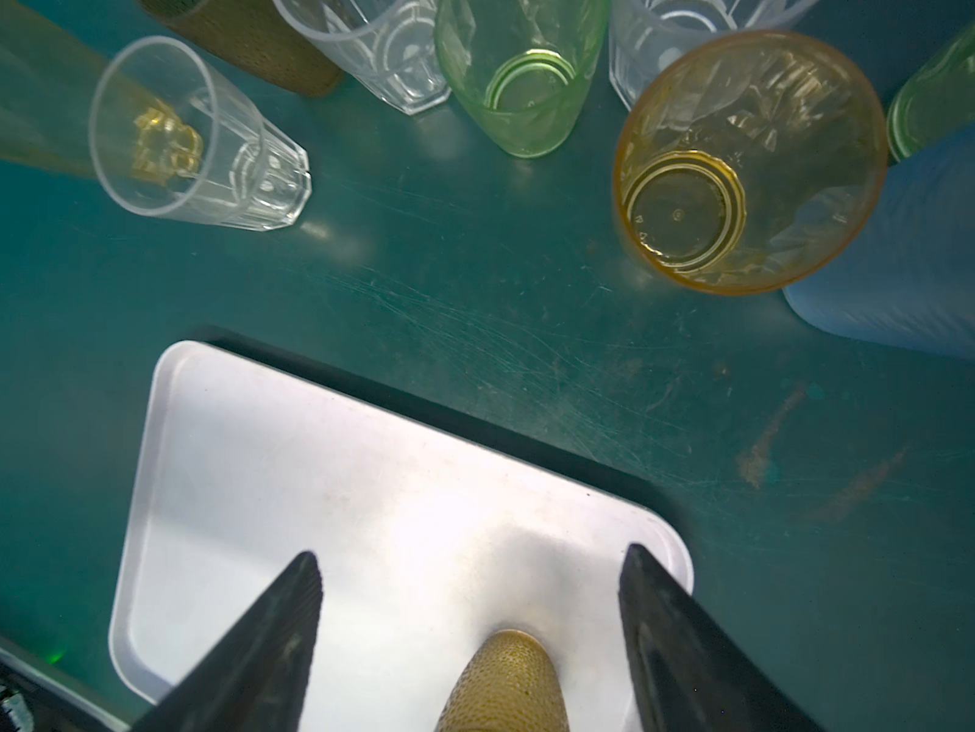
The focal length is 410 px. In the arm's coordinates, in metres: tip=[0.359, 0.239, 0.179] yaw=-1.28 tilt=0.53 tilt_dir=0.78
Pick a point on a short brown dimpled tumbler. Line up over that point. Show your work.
Short brown dimpled tumbler: at (241, 28)
Spot straight below the gripper: (529, 421)
Offset right in the image ≈ -0.134 m
Offset up in the image ≈ 0.194 m
Image right, in the arm's axes = (cos(yaw), sin(yaw)) = (cos(-1.28), sin(-1.28)) = (0.287, -0.958)
Image up, in the arm's axes = (-sin(yaw), cos(yaw)) = (0.958, 0.287)
Move = offset right * image right + offset up * image up = -0.134 * (0.287, -0.958) + 0.194 * (0.958, 0.287) = (0.147, 0.184) m
Target = tip + move = (0.359, 0.239) + (0.147, 0.184) = (0.506, 0.423) m
Distance to move = sqrt(0.147^2 + 0.184^2) = 0.236 m
Lined up already (within 0.02 m)? 0.236 >= 0.02, so no
